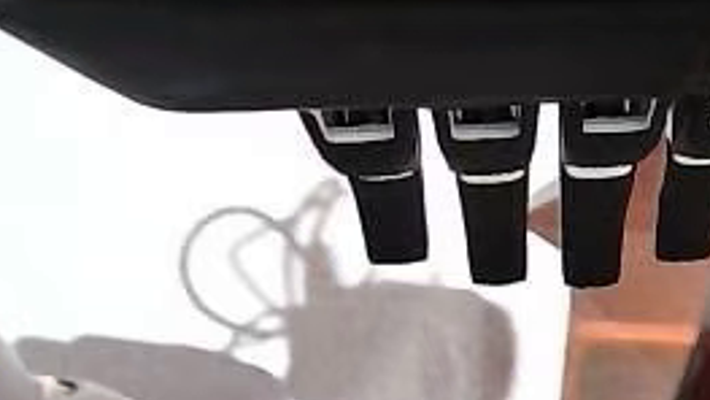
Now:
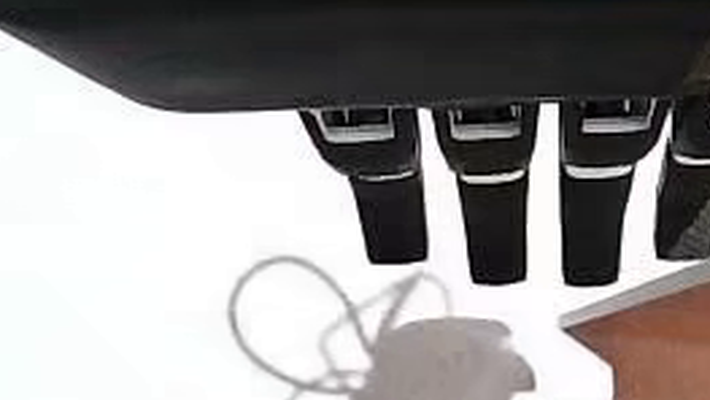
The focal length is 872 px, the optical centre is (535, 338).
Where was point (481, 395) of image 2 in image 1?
[442, 293]
